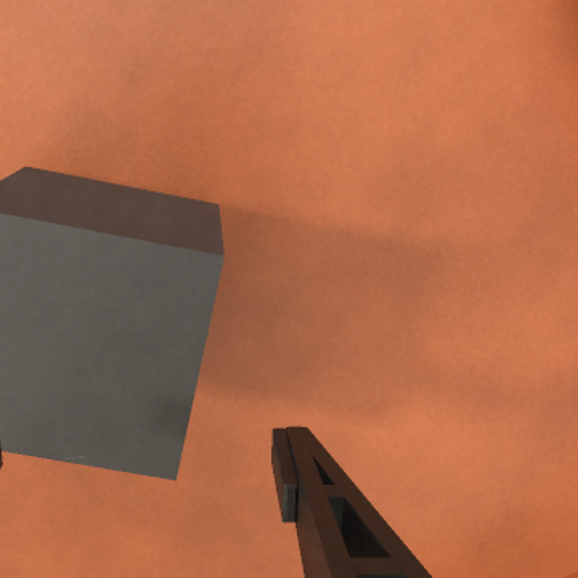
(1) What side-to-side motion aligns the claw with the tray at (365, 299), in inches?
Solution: 2.1 inches right to line up with the tray at (365, 299).
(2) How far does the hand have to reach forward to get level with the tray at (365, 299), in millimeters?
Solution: Roughly 69 millimeters ahead of the tips.
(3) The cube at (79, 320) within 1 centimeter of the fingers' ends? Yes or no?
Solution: No.
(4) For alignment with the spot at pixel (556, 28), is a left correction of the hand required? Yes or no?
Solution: No.
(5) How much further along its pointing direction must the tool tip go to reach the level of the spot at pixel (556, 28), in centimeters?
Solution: Around 6.9 centimeters forward.
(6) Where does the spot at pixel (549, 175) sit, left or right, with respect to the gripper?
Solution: right
